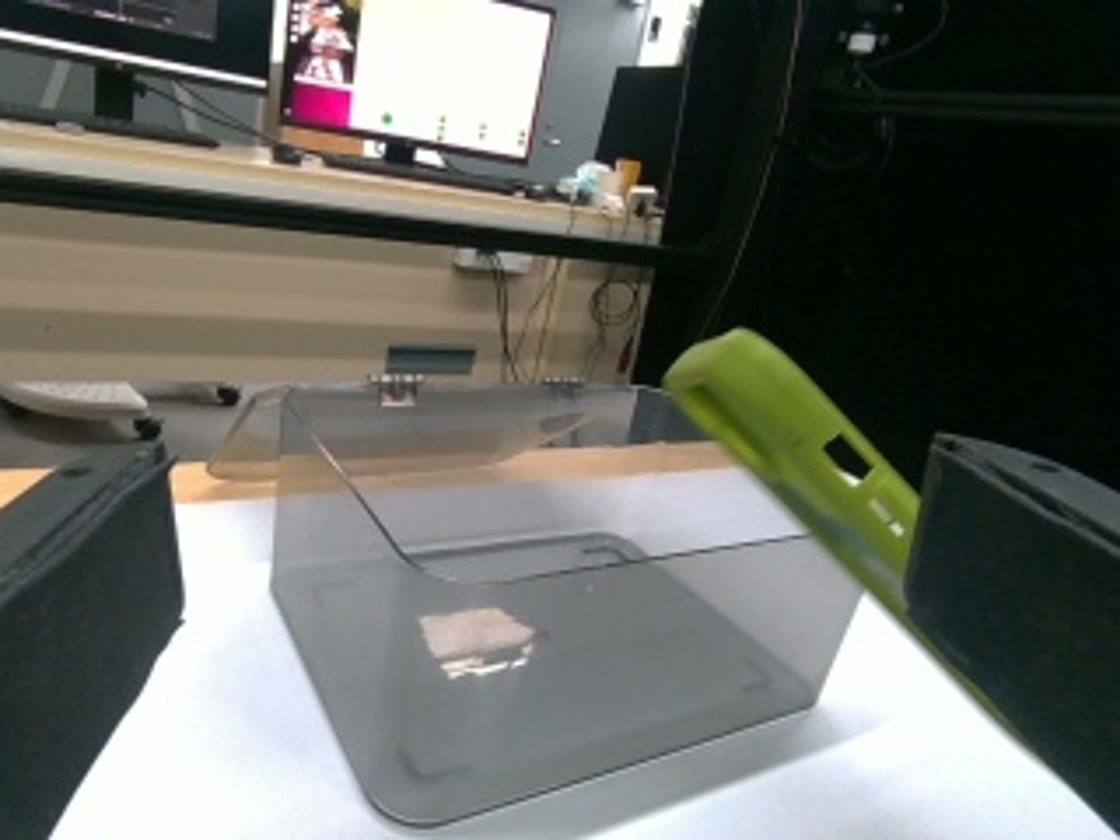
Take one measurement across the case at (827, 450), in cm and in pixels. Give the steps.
Actual size ≈ 2.1 cm
Edges: (782, 498), (853, 425)
Size in the image = √((853 - 782)² + (498 - 425)²) = 102 px
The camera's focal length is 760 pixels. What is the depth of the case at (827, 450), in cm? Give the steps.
Depth = focal length × actual size / size in the image = 760 × 2.1 / 102 = 15.6 cm
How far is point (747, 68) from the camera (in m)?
1.374
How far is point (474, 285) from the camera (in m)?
1.631
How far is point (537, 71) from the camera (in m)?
1.806
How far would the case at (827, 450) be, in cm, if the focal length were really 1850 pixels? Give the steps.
Depth = focal length × actual size / size in the image = 1850 × 2.1 / 102 = 38.1 cm
